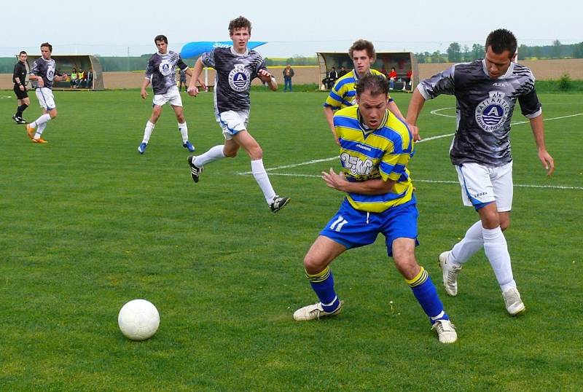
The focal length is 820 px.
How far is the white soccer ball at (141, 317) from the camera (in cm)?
521.5
